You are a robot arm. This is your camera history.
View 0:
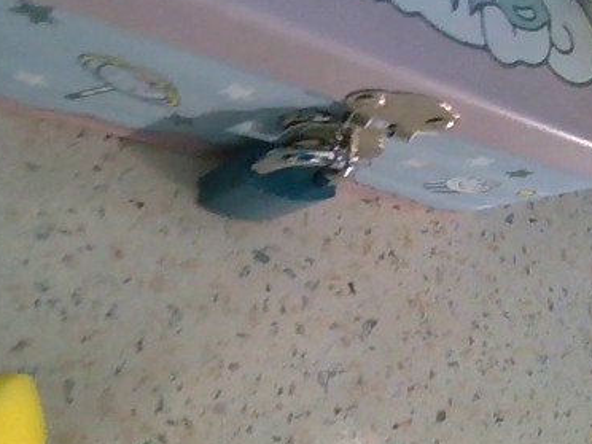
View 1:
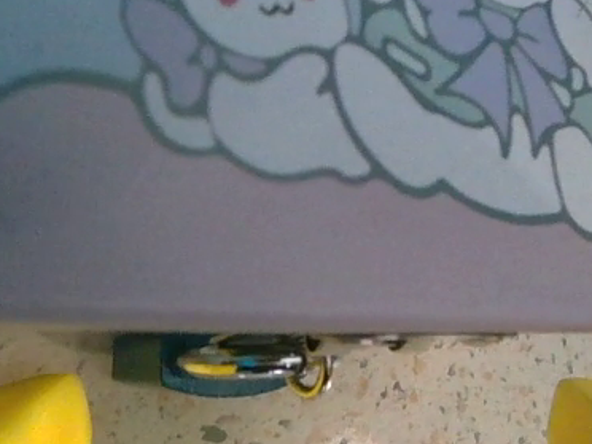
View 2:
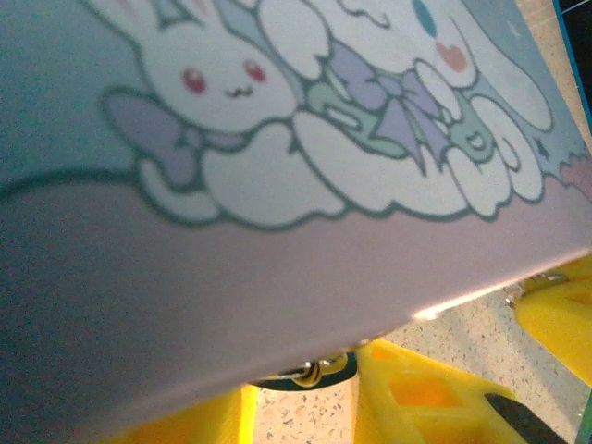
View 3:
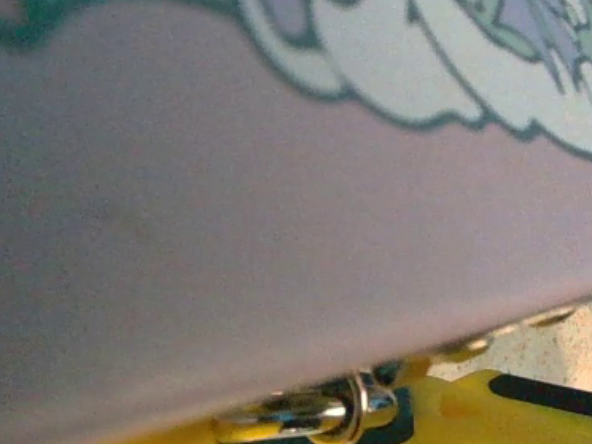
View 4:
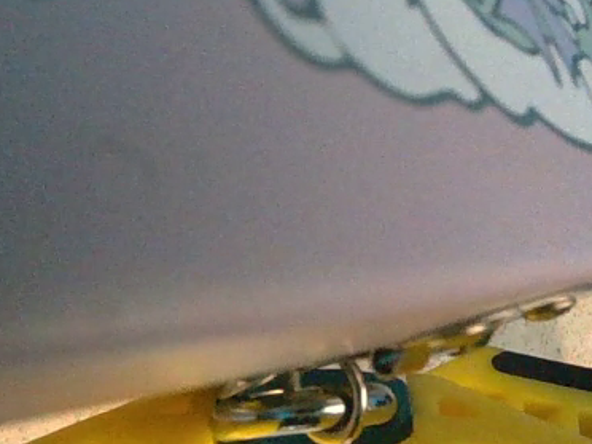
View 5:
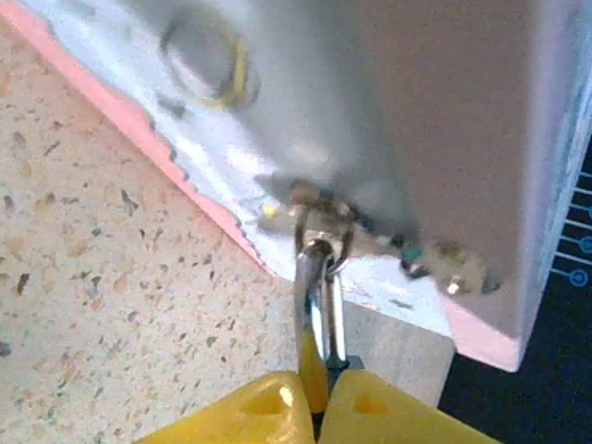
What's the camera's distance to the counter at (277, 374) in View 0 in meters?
0.159m
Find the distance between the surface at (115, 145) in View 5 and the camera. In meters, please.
0.116m
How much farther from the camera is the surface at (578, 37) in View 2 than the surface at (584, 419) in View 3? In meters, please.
0.355m
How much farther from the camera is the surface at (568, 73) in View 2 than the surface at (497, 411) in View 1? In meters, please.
0.278m
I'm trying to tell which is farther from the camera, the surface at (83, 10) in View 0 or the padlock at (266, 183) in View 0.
the padlock at (266, 183) in View 0
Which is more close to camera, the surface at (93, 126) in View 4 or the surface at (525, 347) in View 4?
the surface at (93, 126) in View 4
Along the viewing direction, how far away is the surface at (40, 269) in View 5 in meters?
0.109m
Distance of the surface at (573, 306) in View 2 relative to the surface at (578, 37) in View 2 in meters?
0.562m
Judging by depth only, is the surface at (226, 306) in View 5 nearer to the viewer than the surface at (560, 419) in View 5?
yes
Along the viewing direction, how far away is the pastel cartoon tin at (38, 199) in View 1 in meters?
0.034m
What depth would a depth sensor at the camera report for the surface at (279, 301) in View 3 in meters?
0.032m
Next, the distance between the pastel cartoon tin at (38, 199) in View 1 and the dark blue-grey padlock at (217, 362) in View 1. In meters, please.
0.062m
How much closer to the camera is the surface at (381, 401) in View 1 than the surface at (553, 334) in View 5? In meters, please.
0.507m
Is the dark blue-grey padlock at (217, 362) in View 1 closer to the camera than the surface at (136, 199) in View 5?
yes
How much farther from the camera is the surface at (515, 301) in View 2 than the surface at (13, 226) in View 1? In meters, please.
0.078m
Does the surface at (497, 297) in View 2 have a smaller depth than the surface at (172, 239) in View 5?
no
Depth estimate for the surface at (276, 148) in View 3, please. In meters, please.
0.034m
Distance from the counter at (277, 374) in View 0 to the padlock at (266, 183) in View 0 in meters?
0.053m
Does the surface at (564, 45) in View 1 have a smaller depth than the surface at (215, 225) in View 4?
no
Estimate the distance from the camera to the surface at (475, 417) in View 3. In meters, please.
0.078m
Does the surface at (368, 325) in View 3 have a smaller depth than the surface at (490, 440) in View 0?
yes
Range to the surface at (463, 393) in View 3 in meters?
0.084m
